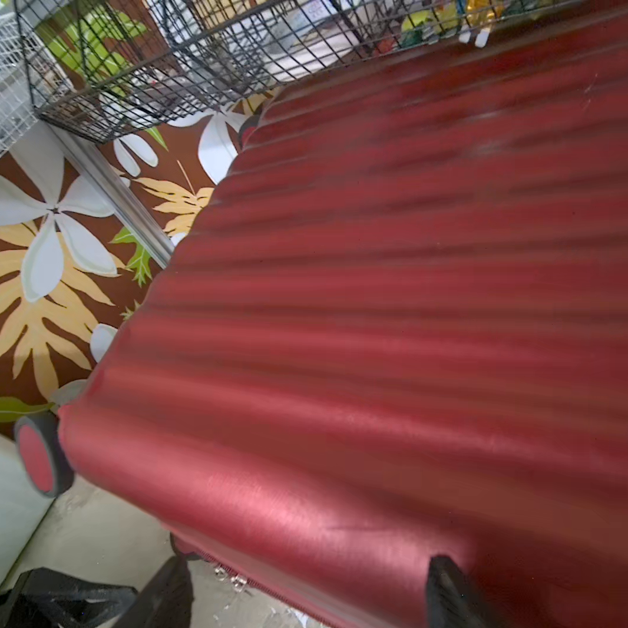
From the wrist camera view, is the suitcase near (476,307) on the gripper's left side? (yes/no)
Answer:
No.
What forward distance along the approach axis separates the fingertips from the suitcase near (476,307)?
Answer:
Around 6.6 centimetres to go.
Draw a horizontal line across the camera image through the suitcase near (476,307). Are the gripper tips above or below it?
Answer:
The gripper tips appear below the suitcase near (476,307) in the camera image.
